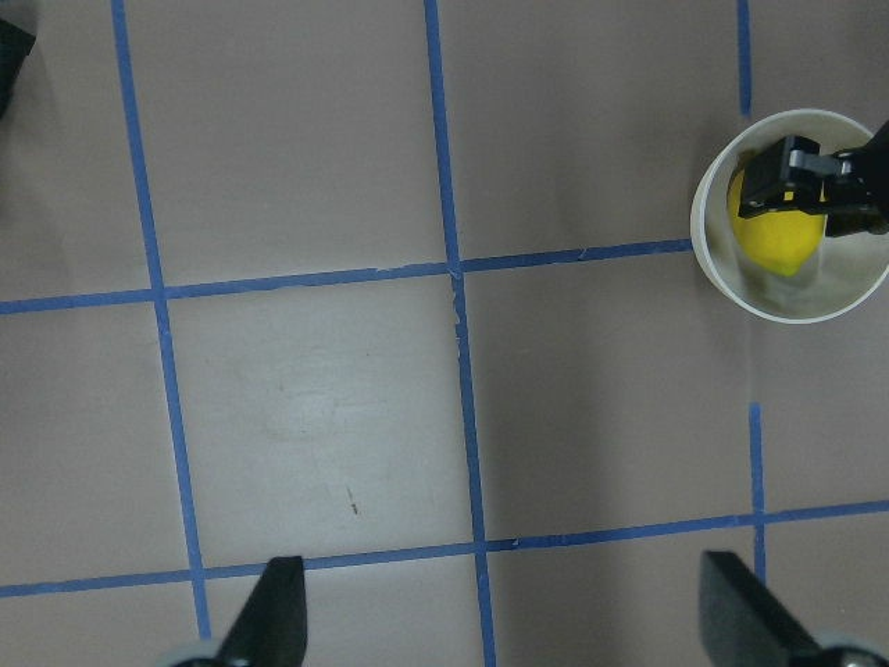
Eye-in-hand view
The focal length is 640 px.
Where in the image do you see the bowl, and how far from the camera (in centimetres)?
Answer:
column 778, row 307, 48.6 centimetres
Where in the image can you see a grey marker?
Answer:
no grey marker visible
